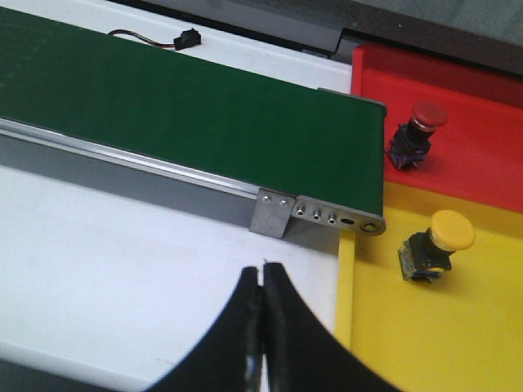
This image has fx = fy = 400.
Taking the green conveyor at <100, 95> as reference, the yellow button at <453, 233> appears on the right side in the photo.
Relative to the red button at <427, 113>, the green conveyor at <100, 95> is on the left in the image.
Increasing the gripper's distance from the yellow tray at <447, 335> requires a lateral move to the left.
